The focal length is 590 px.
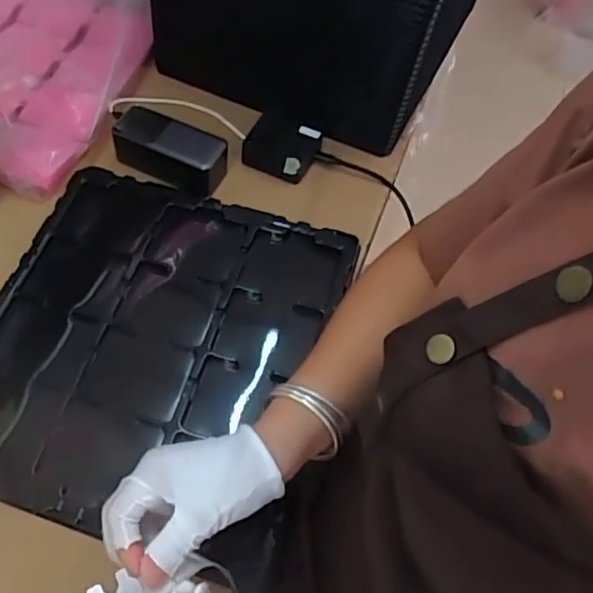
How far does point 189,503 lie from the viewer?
36.3 cm

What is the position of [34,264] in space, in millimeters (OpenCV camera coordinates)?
(-282, -34, 595)

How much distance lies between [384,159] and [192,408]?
398 mm

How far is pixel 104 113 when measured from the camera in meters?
0.721

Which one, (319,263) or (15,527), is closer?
(15,527)

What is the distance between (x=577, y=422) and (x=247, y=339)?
34.9cm

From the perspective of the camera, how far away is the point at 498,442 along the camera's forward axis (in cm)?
30.6

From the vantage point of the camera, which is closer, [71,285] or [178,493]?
[178,493]

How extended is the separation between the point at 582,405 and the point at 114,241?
502mm

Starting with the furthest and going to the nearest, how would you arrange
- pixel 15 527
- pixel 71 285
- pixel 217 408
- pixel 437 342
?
pixel 71 285, pixel 217 408, pixel 15 527, pixel 437 342

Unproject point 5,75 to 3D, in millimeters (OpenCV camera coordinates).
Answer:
(-363, -275, 691)

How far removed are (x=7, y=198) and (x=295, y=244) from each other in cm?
33.8

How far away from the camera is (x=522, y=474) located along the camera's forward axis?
0.968 feet

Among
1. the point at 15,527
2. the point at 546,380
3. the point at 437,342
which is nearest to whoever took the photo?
the point at 546,380

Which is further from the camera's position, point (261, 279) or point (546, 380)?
point (261, 279)

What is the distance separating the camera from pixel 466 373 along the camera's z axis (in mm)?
322

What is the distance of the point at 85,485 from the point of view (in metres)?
0.488

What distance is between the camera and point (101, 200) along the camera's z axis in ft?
2.158

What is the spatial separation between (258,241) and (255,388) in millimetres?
173

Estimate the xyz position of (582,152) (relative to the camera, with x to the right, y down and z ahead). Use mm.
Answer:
(135, -69, 306)

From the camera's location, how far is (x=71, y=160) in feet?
2.161

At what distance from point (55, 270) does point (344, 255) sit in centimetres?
31.0

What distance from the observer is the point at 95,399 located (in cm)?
52.6
